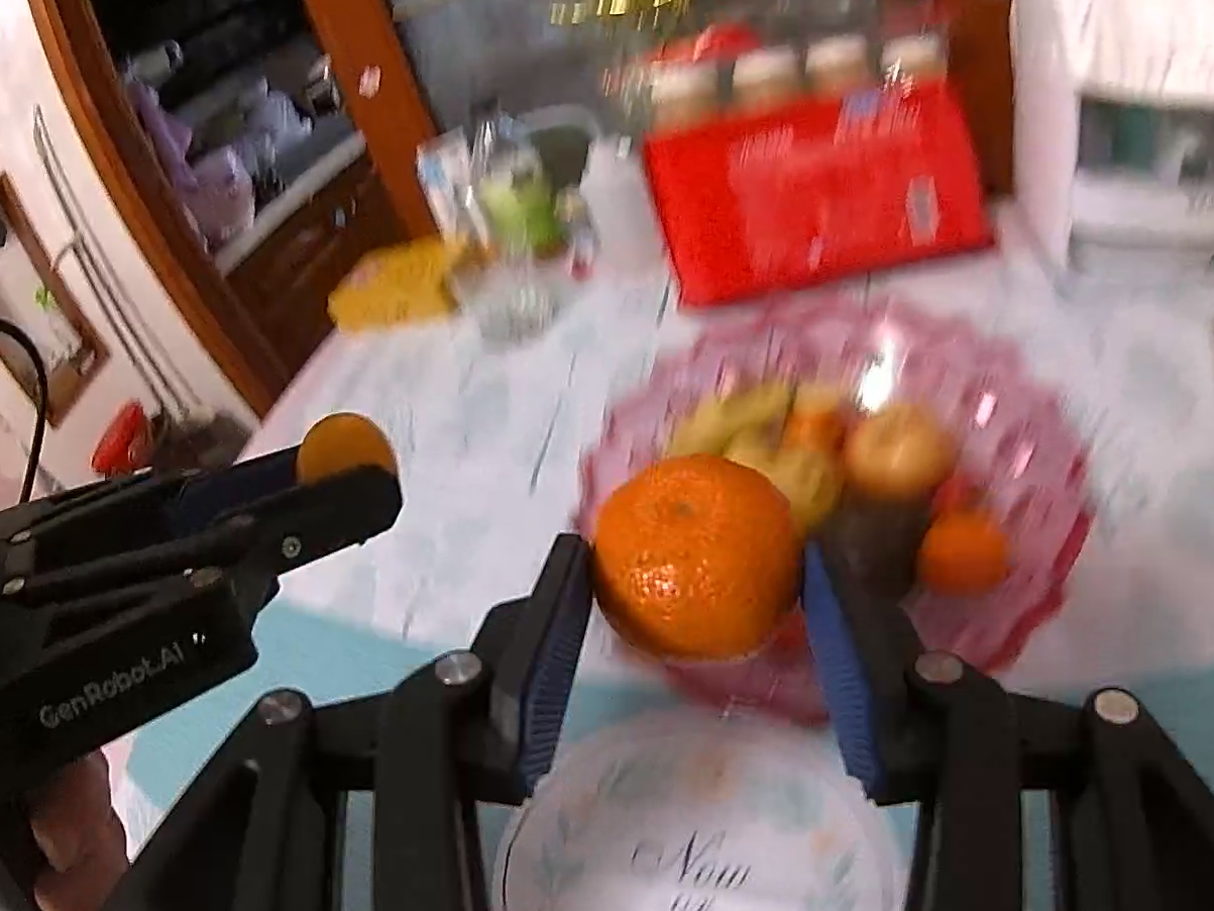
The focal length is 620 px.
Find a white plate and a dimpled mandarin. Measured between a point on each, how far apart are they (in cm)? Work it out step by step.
White plate: pixel (591, 853), depth ≈ 24.4 cm
Dimpled mandarin: pixel (695, 552), depth ≈ 10.8 cm
Offset across the image ≈ 21.2 cm
Depth offset = 24.4 - 10.8 = 13.6 cm
Total distance = √(offset across the image² + depth offset²) = √(21.2² + 13.6²) = 25.2 cm
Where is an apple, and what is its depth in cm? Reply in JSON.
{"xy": [898, 448], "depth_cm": 31.7}
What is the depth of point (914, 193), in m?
0.474
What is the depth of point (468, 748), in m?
0.067
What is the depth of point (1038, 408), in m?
0.311
